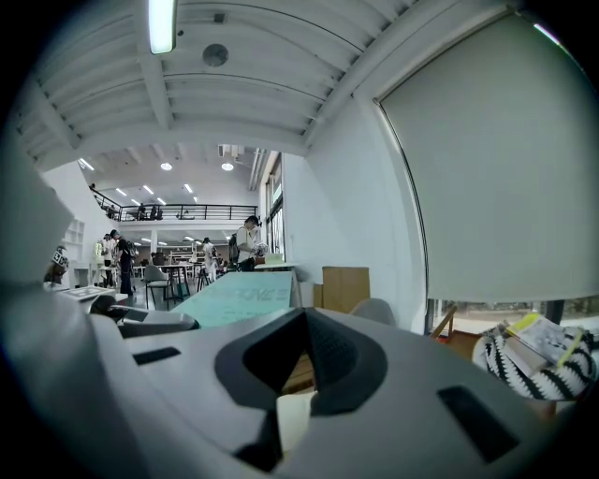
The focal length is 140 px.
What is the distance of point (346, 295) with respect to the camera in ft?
3.925

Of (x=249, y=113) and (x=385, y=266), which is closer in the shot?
(x=385, y=266)

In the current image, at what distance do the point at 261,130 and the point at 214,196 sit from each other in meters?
4.707

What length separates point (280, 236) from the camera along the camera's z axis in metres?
4.376

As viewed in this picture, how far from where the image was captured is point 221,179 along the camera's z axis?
17.152 feet

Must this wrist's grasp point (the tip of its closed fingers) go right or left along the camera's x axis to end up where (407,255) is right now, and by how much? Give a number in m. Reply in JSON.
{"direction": "right", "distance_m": 0.631}

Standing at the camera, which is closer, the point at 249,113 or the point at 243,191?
the point at 249,113

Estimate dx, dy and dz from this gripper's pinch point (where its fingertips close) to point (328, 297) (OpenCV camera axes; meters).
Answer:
(0.267, 0.584, 1.331)

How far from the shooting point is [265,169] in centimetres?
523.0

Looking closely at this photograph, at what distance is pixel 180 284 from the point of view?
258.2 cm

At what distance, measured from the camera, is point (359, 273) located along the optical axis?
1094mm

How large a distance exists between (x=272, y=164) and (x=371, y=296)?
543.0 centimetres

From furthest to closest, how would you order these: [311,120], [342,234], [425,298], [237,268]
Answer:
[237,268] > [311,120] > [342,234] > [425,298]

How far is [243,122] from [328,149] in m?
1.179

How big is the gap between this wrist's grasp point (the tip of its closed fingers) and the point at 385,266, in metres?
0.977

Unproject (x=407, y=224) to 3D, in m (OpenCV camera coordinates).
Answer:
(0.628, -0.083, 0.742)

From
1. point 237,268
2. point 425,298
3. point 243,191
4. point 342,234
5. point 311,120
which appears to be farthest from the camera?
point 243,191

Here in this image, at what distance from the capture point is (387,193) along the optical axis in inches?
33.74

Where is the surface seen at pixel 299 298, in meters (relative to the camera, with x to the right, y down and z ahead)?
(-0.061, 0.765, 1.708)

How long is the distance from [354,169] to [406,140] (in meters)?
0.496

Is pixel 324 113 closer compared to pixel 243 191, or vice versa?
pixel 324 113

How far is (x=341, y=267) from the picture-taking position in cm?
131.7

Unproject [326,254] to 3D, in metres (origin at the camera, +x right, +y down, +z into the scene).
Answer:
(0.251, 0.172, 1.564)

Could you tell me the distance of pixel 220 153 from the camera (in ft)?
13.493

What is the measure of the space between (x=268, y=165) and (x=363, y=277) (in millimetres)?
5367

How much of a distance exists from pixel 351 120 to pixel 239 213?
18.412 feet

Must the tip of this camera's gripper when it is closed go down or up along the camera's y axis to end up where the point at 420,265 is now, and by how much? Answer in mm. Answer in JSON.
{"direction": "down", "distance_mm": 119}
